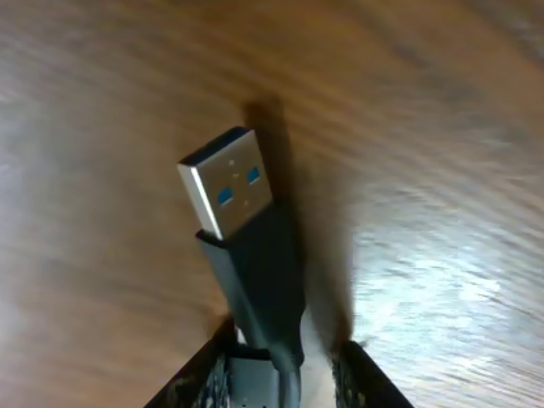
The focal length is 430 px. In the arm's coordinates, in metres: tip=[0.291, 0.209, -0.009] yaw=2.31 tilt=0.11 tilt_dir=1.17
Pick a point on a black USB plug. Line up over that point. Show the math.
Black USB plug: at (251, 242)
Spot straight below the gripper: (287, 361)
Offset right in the picture ≈ -0.007 m
Offset up in the picture ≈ 0.037 m
Picture right, in the arm's axes = (cos(yaw), sin(yaw)) = (cos(2.31), sin(2.31)) = (-0.674, 0.739)
Picture up, in the arm's axes = (-sin(yaw), cos(yaw)) = (-0.739, -0.674)
Move = offset right × picture right + offset up × picture up = -0.007 × (-0.674, 0.739) + 0.037 × (-0.739, -0.674) = (-0.023, -0.030) m
New position = tip + move = (0.291, 0.209) + (-0.023, -0.030) = (0.268, 0.179) m
Length of the move = √((-0.023)² + (-0.030)²) = 0.038 m
Already lined up (within 0.02 m)? 0.038 ≥ 0.02, so no
